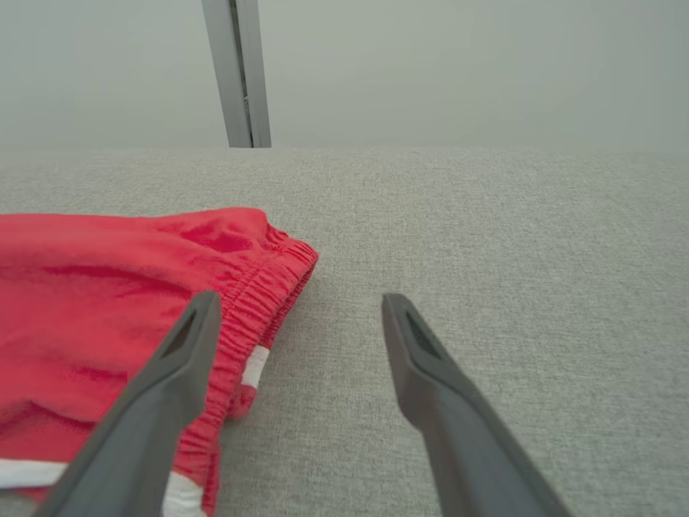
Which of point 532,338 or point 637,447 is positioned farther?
point 532,338

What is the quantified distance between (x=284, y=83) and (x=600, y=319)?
1.812 ft

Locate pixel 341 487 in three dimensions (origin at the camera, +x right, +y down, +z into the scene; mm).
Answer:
(-1, 82, 144)

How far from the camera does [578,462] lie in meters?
0.157

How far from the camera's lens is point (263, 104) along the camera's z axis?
64.8cm

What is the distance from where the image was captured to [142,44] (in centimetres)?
58.8

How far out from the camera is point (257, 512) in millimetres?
137

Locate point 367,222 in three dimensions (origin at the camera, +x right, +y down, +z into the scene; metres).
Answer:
(0.014, -0.023, 0.269)

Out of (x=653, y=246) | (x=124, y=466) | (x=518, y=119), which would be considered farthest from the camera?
(x=518, y=119)

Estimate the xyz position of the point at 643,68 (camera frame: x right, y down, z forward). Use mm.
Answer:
(405, -259, 610)

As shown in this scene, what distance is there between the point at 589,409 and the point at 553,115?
0.583m

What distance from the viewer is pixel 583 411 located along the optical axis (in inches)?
6.81

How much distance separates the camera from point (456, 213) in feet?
0.928

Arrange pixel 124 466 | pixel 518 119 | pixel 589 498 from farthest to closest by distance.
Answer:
pixel 518 119 > pixel 589 498 > pixel 124 466

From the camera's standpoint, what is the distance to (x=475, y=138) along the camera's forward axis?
0.670 meters

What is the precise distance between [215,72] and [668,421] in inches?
25.72

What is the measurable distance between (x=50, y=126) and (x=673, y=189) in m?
0.846

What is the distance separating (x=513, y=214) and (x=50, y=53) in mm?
715

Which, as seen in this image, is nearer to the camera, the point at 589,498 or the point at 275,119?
the point at 589,498

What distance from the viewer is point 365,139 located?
2.213 feet

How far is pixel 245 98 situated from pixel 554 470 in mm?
640

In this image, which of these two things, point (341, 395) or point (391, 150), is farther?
point (391, 150)

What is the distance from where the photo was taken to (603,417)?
0.172 meters
